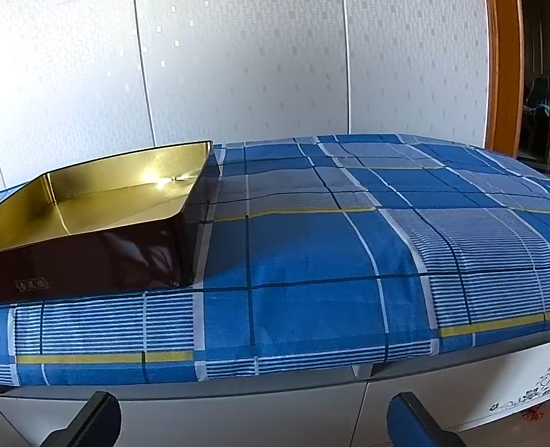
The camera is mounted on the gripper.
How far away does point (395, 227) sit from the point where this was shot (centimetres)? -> Looks like 29.5 centimetres.
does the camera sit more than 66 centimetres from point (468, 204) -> no
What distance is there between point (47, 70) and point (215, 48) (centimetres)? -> ~34.6 centimetres
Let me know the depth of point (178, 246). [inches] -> The camera is 8.8 inches from point (178, 246).
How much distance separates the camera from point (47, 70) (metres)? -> Around 0.541 metres.
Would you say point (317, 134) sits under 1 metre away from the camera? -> yes
